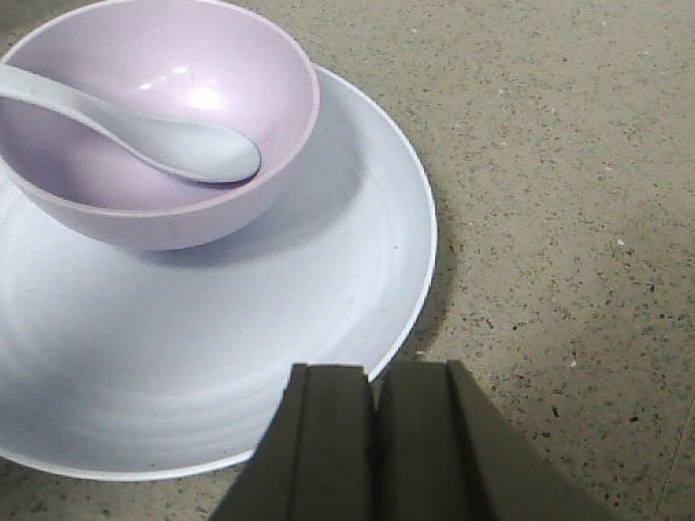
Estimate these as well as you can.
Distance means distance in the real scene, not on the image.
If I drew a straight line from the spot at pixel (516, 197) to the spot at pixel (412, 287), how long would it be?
about 10.2 cm

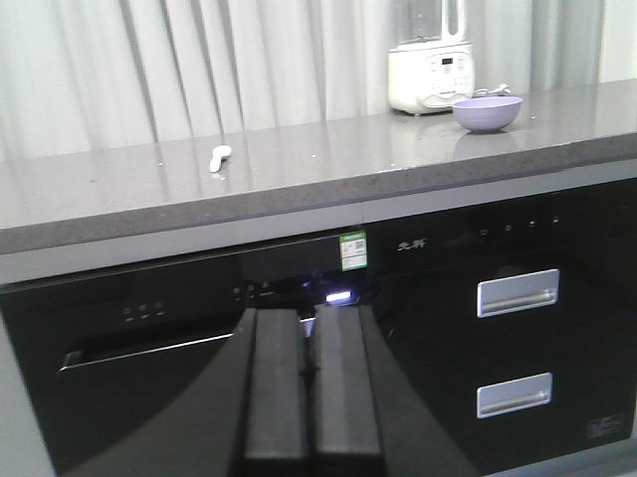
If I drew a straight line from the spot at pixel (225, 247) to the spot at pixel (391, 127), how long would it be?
about 56.9 cm

